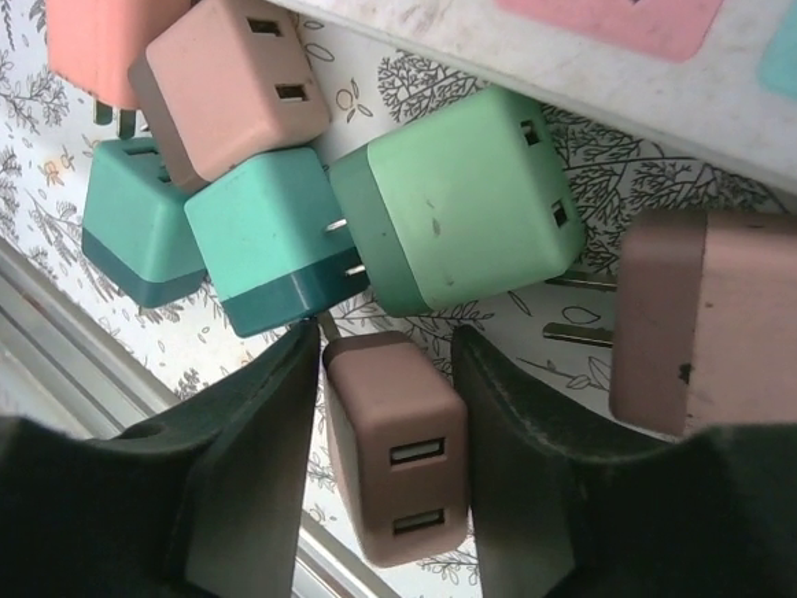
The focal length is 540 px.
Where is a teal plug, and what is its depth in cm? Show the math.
Pixel: (137, 237)
Endpoints: (112, 141), (156, 307)
Size in the image = sqrt((156 - 112)**2 + (307 - 141)**2) = 172 px
Real size ~ 5.7 cm
Depth = focal length * real size / size in the image = 540 * 5.7 / 172 = 17.9 cm
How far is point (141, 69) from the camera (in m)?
0.150
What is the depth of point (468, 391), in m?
0.118
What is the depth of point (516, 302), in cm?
13.9
